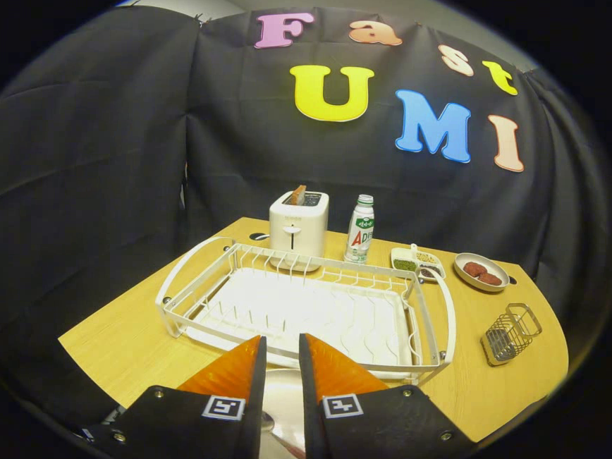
how far between the spot at (237, 262) and the spot at (105, 335)
A) 15.8 centimetres
B) 33.0 centimetres
B)

What's the camera-distance offset of the spot at (140, 326) beyond the plate at (283, 400)?
A) 8.8 centimetres
B) 5.6 centimetres
A)

what's the gap in depth from the spot at (209, 361) to the spot at (449, 237)
A) 58.5 centimetres
B) 30.7 centimetres
C) 211.4 centimetres
D) 111.2 centimetres
A)

How far away does the spot at (105, 335) sit from the point where this was shot?
A) 45.7 centimetres
B) 23.0 centimetres
B)

